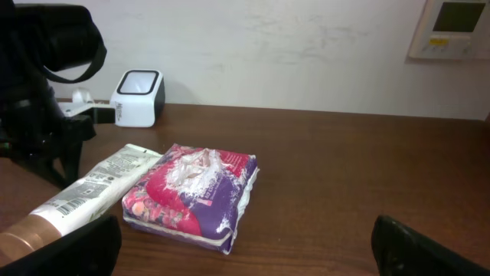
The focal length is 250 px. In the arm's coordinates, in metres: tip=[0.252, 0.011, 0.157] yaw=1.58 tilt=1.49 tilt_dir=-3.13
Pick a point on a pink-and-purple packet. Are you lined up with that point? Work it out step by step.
Pink-and-purple packet: at (191, 195)
Where the gripper would land if lowered vertically: below the image
Gap right in the image: about -0.053 m
Gap up in the image: about 0.134 m
Image right, in the arm's axes = (cos(yaw), sin(yaw)) = (cos(1.58), sin(1.58)) = (-0.009, 1.000)
Image up, in the arm's axes = (-sin(yaw), cos(yaw)) = (-1.000, -0.009)
Move = gap right * image right + gap up * image up = -0.053 * (-0.009, 1.000) + 0.134 * (-1.000, -0.009) = (-0.134, -0.054) m
New position = tip + move = (0.252, 0.011) + (-0.134, -0.054) = (0.118, -0.043) m
Length of the move = sqrt((-0.134)^2 + (-0.054)^2) = 0.144 m
Lined up (within 0.02 m)? 0.144 >= 0.02, so no
